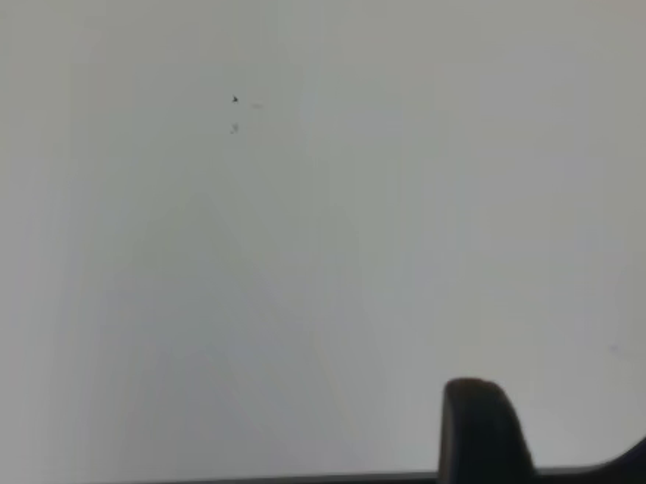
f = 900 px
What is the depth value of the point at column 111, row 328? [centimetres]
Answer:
That's 50.1 centimetres.
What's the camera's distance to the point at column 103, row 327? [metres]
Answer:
Looks like 0.502 metres.
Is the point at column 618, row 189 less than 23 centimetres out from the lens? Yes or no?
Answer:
no
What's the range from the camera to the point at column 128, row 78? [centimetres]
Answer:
Estimated at 57.2 centimetres.
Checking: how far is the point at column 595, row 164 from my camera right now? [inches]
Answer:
21.4 inches from the camera.
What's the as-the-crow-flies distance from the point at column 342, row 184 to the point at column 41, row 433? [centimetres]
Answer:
~21.9 centimetres
